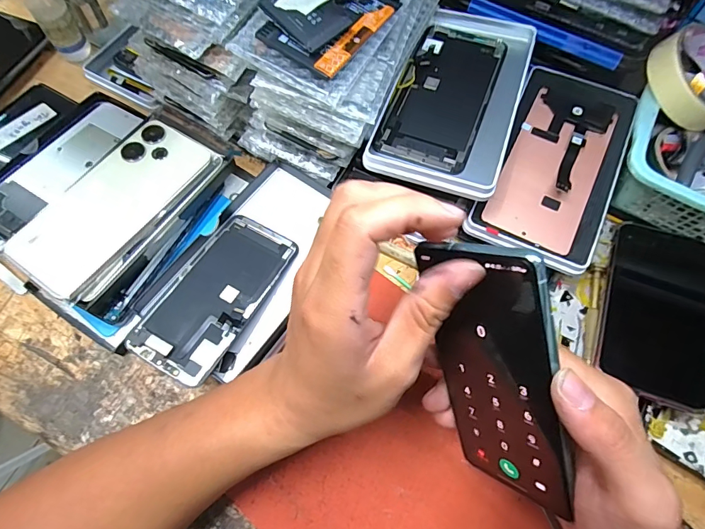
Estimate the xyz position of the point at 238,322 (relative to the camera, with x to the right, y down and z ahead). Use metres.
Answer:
(-0.086, 0.043, 0.312)

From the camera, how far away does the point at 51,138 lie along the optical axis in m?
0.40

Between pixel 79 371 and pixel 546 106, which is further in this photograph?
pixel 546 106

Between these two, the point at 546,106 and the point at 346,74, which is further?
the point at 546,106

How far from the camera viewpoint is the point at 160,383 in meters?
0.32

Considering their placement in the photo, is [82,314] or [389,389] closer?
[389,389]

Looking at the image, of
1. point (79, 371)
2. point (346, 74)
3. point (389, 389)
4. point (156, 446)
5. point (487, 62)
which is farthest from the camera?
point (487, 62)

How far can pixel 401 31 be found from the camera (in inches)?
12.71

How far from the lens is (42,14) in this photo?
0.40 m

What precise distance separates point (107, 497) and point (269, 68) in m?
0.28

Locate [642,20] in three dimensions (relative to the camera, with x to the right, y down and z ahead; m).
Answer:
(0.226, -0.191, 0.335)

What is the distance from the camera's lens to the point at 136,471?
0.761 feet

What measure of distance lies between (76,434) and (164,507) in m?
0.12

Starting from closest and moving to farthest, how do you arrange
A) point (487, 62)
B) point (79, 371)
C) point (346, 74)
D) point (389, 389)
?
1. point (389, 389)
2. point (346, 74)
3. point (79, 371)
4. point (487, 62)

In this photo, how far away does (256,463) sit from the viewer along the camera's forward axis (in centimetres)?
22.9

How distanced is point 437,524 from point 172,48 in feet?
1.28

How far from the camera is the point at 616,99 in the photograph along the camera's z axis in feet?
1.25

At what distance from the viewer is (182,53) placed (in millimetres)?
308

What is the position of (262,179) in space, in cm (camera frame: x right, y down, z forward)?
(-8.1, -7.6, 37.4)

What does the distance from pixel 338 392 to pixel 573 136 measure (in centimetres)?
31.2

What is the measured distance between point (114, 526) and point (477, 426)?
0.701 feet

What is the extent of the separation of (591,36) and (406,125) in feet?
0.59

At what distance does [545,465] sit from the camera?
0.23 metres
